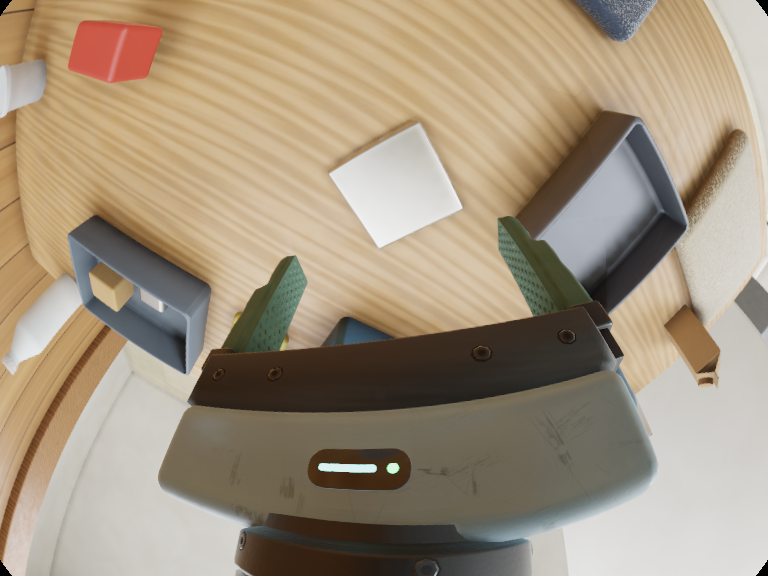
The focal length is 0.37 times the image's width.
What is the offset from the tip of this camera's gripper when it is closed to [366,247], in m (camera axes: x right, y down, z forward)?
(-0.024, -0.020, 0.124)

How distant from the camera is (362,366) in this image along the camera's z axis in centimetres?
6.3

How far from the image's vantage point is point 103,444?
1.33 metres

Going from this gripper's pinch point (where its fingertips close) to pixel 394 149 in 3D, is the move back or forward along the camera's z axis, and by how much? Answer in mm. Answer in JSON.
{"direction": "forward", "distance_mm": 59}

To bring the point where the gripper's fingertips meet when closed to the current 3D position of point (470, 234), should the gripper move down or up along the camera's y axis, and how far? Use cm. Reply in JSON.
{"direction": "up", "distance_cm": 3.1}

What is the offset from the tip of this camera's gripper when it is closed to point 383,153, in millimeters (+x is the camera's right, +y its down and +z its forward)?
(-7, -89, 61)

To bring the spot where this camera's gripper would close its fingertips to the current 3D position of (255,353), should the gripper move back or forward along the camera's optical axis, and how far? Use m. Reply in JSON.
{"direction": "back", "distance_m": 0.076}

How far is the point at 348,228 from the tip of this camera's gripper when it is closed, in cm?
12.5

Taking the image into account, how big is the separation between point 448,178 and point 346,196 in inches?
3.50

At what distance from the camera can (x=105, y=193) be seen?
23.1 cm

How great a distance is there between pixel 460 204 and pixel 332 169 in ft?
0.38

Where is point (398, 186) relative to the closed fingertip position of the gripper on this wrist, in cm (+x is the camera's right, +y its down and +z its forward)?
(0.6, -6.6, 7.8)

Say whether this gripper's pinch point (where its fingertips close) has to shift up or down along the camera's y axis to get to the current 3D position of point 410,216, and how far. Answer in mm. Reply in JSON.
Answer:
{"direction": "up", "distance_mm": 43}

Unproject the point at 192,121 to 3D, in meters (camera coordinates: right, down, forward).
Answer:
(-0.183, -0.159, 0.195)

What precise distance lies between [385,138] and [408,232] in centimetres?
8.7

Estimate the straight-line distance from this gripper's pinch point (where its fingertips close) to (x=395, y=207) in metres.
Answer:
0.10

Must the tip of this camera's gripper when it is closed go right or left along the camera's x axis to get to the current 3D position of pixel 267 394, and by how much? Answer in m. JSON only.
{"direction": "left", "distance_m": 0.035}

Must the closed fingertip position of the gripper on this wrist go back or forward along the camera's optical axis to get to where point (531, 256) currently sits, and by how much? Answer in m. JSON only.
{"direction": "back", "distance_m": 0.049}

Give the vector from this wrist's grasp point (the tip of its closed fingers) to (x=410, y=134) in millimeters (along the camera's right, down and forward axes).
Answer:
(14, -101, 50)

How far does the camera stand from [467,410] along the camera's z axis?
4.8cm
